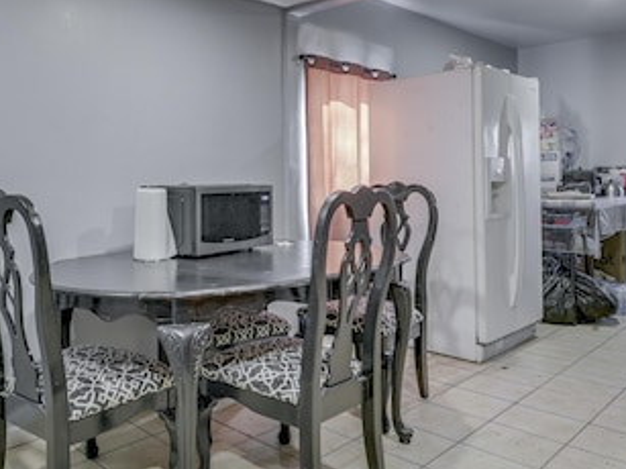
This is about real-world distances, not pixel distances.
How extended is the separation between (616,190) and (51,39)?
15.5 feet

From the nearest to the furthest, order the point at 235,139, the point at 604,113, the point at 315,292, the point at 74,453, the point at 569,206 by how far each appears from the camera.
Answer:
the point at 315,292
the point at 74,453
the point at 235,139
the point at 569,206
the point at 604,113

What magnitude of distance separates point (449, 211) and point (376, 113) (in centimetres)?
83

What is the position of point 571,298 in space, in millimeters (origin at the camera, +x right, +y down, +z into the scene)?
(1825, 444, 4789)

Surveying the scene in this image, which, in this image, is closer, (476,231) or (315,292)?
(315,292)

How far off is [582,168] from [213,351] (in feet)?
15.5

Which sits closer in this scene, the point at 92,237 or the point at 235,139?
the point at 92,237

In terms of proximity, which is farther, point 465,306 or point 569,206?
point 569,206

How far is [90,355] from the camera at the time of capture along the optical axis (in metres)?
1.99

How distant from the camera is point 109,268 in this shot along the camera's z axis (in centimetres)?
221

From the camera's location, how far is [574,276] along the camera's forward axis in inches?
191

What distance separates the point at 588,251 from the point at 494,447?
244cm

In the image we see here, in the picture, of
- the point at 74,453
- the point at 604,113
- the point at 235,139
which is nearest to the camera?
the point at 74,453

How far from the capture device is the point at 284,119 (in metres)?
3.67

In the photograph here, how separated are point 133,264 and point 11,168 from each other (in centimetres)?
68

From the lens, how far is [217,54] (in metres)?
3.20

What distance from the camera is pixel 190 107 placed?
10.1 ft

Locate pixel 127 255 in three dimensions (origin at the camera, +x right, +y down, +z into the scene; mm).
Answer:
(-855, 99, 2550)

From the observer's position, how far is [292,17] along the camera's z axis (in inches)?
144

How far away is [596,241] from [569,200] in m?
0.33

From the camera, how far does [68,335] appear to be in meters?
2.18

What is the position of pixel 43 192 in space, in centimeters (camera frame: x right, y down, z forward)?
(-121, -18, 241)

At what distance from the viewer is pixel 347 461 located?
2.48m
